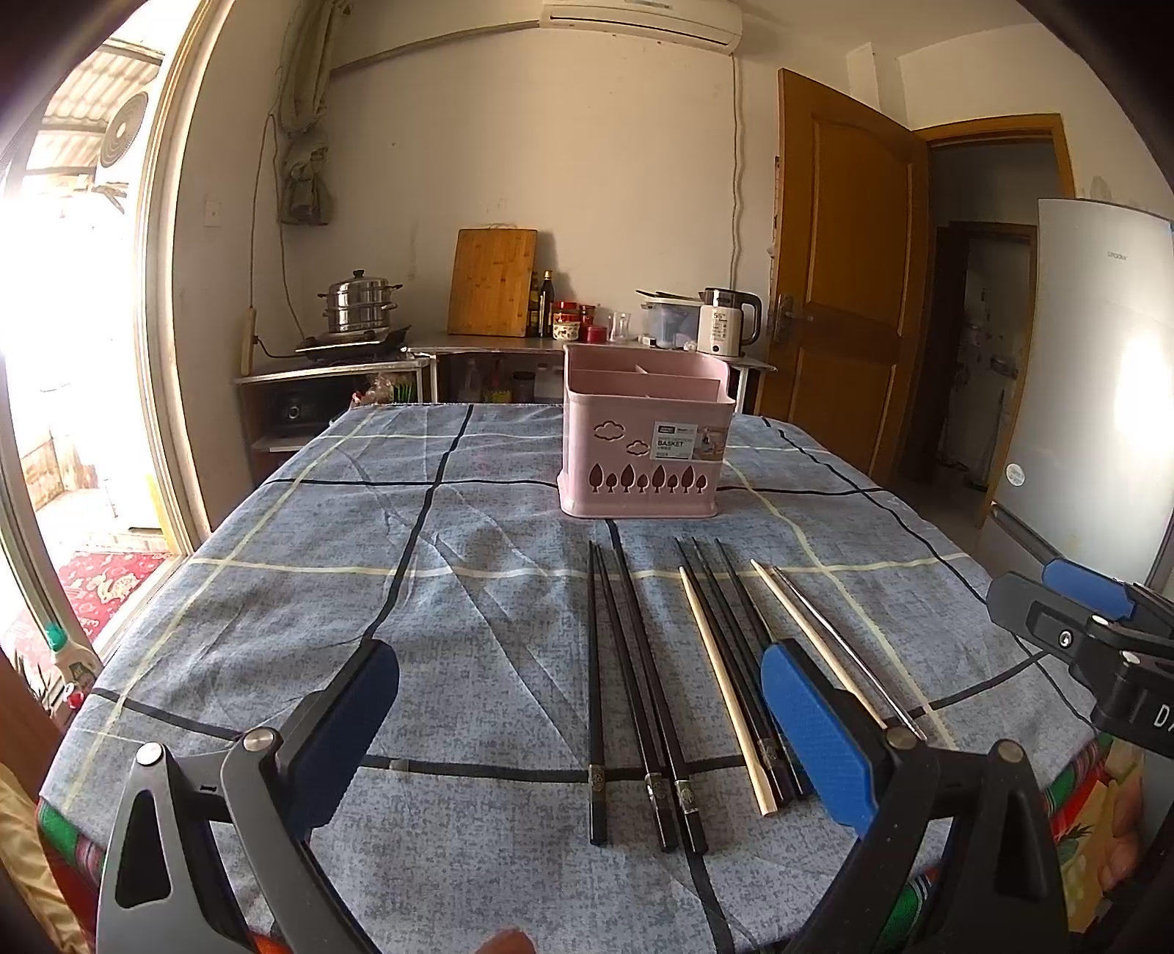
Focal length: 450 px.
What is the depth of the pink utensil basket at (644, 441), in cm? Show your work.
Physical size ≈ 14.4 cm
Opposite edges: (563, 429), (727, 438)
Size in pixels = √((727 - 563)² + (438 - 429)²) = 164 px
Distance from the camera = focal length · physical size / size in pixels = 450 · 14.4 / 164 = 39.5 cm
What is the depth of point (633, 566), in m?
0.331
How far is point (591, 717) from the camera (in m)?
0.208
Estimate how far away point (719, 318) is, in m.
1.294
